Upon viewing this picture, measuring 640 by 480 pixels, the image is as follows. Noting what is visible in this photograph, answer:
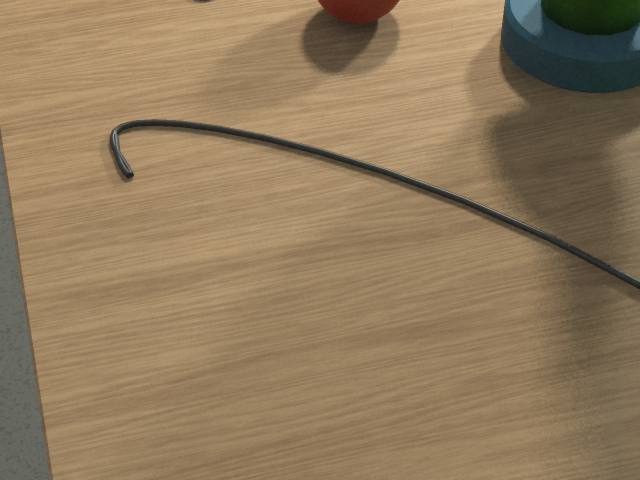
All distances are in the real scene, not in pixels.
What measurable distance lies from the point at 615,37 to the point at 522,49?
2.68 inches

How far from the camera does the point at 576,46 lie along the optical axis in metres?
0.91

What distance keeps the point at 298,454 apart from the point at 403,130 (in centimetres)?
29.4

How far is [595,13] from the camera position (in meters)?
0.90

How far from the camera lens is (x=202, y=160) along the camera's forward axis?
867mm

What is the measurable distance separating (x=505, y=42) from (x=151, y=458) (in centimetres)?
44.9

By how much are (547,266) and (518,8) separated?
0.804ft

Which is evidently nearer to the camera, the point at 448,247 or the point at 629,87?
the point at 448,247

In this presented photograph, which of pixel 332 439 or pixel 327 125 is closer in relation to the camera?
pixel 332 439

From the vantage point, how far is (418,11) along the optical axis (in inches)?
39.44

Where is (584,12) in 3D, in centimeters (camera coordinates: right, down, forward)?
(19.3, -16.6, 90.5)

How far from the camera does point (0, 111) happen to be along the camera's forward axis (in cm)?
90.8

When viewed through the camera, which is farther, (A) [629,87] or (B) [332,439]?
(A) [629,87]

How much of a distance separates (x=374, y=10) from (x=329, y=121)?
0.377 ft

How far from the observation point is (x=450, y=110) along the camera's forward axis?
35.75 inches

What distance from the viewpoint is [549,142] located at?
2.891ft

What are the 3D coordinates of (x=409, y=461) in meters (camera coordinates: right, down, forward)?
(0.049, 0.122, 0.682)

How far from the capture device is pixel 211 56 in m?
0.96

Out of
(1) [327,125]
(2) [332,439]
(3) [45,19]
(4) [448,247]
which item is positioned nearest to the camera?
(2) [332,439]

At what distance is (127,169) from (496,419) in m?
0.32

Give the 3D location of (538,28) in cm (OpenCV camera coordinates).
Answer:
(16.3, -15.8, 92.3)

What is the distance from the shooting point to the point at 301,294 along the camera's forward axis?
0.77 m

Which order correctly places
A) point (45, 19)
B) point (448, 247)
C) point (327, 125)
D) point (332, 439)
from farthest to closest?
point (45, 19)
point (327, 125)
point (448, 247)
point (332, 439)
